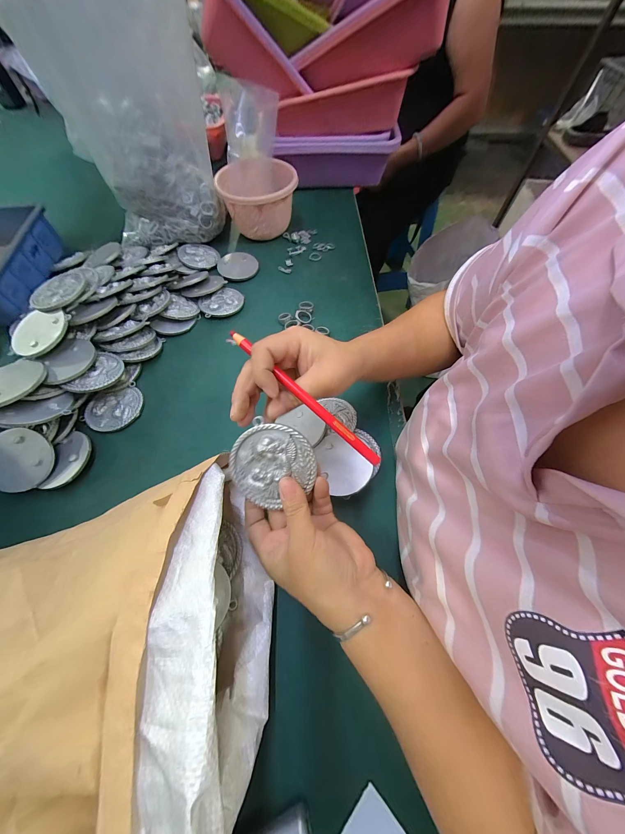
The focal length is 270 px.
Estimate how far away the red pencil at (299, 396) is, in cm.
22.7
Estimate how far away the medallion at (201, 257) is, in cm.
51.1
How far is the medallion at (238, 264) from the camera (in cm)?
50.4
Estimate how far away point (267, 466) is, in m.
0.22
